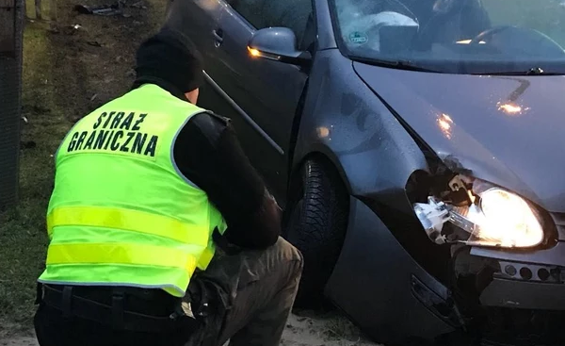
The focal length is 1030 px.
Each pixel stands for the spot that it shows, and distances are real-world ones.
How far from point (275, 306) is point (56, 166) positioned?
0.81 m

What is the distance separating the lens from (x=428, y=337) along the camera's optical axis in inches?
150

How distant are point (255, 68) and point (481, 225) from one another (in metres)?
1.78

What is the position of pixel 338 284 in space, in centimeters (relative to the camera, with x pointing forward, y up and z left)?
(410, -44, -22)

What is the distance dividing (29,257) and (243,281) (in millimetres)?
2041

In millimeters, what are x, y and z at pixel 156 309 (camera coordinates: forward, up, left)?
(2787, -371, 342)

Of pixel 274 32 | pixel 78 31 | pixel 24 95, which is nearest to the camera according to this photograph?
pixel 274 32

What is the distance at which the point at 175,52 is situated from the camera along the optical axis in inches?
119

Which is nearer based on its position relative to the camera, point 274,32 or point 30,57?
point 274,32

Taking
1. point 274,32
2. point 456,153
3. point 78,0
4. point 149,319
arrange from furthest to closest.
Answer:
1. point 78,0
2. point 274,32
3. point 456,153
4. point 149,319

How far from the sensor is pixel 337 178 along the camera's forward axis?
422cm

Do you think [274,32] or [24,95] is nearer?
[274,32]

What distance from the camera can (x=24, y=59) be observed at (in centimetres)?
889

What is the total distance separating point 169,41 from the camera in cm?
303

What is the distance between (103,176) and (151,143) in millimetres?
162

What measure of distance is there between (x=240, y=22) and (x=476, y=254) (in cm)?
231

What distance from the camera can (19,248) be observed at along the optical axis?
485 cm

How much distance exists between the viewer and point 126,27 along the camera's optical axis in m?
10.8

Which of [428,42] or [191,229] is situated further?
[428,42]

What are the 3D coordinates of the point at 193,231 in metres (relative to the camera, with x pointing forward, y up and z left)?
(2.81, -0.16, 0.24)

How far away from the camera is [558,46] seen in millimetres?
4900

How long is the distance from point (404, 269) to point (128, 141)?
141 cm

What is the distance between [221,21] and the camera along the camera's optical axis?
563 centimetres
